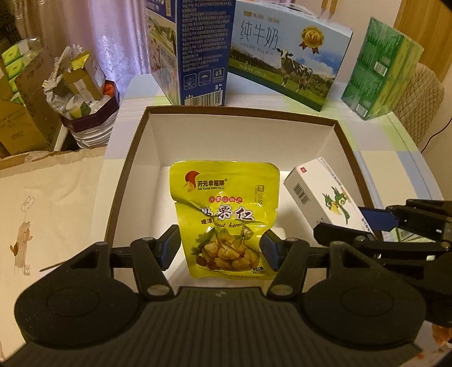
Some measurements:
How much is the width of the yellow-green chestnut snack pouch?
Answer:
68 mm
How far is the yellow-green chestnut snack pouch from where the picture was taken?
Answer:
143 mm
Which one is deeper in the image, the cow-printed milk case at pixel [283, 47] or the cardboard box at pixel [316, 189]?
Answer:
the cow-printed milk case
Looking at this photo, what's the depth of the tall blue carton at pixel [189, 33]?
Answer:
242 mm
